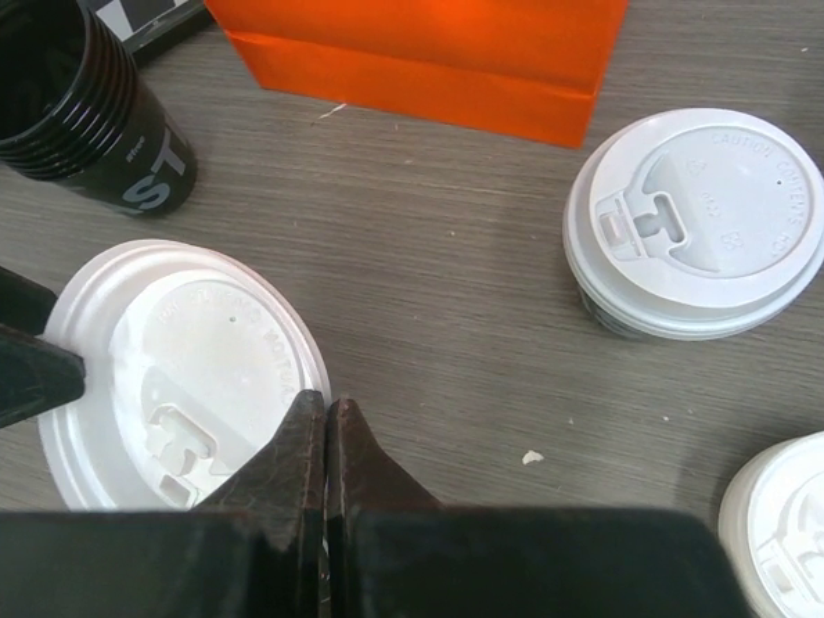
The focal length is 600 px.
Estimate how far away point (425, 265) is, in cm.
34.5
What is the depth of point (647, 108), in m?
0.330
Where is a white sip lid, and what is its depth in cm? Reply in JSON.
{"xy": [186, 333], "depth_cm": 16.3}
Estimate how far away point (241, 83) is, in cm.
40.4
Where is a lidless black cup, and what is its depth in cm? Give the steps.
Location: (108, 125)
Endpoints: (34, 178), (116, 36)
Apparent size = sqrt((116 - 34)^2 + (178 - 36)^2) = 164 px
Physical size: about 8.0 cm
Distance = focal length * physical size / apparent size = 600 * 8.0 / 164 = 29.3 cm
